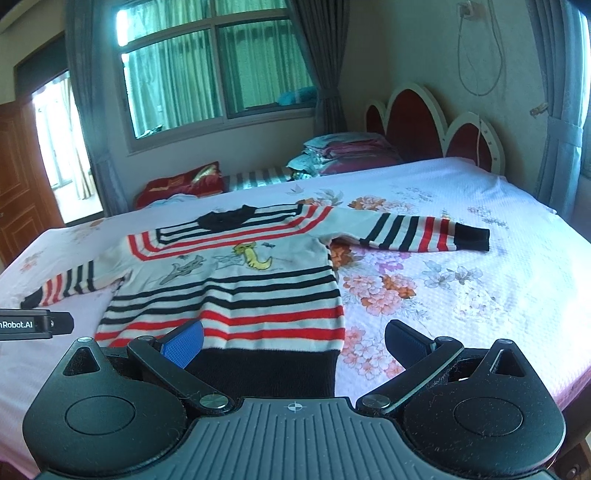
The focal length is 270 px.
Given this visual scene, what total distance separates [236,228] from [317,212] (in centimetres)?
20.7

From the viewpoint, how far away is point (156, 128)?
6.657ft

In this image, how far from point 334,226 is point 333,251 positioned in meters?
0.093

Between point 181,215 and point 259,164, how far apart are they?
5.115 feet

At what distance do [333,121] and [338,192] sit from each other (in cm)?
158.8

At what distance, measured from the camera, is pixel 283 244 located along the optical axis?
581mm

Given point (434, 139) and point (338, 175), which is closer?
point (338, 175)

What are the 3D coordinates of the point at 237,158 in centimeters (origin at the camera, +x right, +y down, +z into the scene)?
(-46.4, -80.5, 216.5)

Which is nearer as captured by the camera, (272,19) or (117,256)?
(117,256)

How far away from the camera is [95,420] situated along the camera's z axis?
0.041m

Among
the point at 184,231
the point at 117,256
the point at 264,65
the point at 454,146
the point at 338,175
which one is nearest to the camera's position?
the point at 117,256

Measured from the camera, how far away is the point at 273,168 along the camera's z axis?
85.60 inches

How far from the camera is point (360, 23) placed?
5.309ft

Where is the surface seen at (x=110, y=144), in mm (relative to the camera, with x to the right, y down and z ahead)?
(-1564, -953, 1841)

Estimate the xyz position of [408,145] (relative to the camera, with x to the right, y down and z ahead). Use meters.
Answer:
(0.750, -0.712, 1.569)

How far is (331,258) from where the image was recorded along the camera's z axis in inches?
20.24

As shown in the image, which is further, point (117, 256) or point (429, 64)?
point (429, 64)

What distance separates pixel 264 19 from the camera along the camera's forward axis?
1.685 m

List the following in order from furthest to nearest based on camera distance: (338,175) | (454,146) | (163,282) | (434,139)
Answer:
(434,139)
(454,146)
(338,175)
(163,282)

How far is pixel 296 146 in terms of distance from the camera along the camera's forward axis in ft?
7.237

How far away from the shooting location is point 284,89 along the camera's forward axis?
2.174m

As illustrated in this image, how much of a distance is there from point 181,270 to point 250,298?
0.634 ft

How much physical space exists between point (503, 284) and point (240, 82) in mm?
2424
